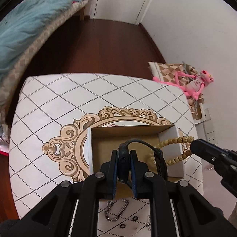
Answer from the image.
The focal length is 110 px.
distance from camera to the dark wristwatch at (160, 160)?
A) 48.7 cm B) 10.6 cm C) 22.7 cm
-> B) 10.6 cm
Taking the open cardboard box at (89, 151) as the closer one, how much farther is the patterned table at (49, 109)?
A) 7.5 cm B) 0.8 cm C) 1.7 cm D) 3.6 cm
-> A) 7.5 cm
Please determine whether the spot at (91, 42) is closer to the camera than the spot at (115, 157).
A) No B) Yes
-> A) No
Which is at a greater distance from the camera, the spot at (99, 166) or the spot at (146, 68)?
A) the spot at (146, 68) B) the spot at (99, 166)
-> A) the spot at (146, 68)
